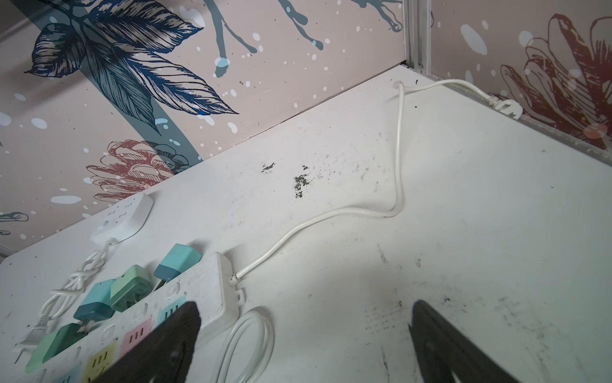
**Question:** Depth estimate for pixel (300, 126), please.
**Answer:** 18.0 inches.

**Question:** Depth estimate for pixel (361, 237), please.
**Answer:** 9.5 inches.

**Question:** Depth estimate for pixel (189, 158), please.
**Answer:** 22.0 inches.

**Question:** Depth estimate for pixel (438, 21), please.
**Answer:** 16.2 inches.

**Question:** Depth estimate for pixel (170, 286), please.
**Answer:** 9.9 inches.

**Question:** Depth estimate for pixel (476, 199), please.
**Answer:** 8.7 inches.

